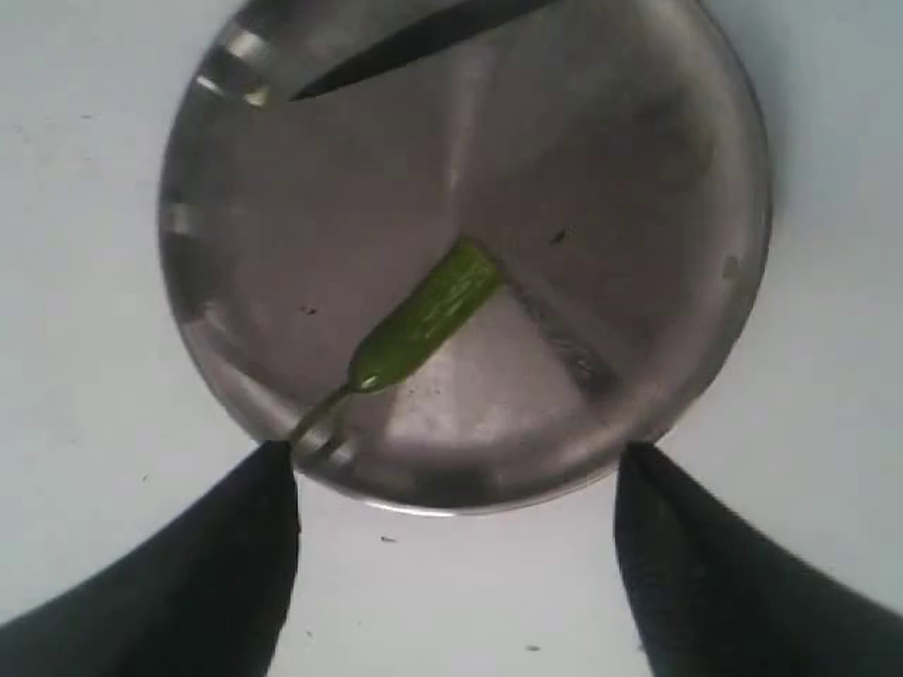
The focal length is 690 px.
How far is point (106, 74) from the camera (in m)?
0.344
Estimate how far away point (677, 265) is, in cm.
28.3
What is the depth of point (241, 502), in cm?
9.3
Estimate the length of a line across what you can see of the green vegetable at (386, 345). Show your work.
Actual size ≈ 2.7 cm
Edges: (371, 331), (414, 371)
Size in pixels = √((414 - 371)² + (371 - 331)²) = 59 px
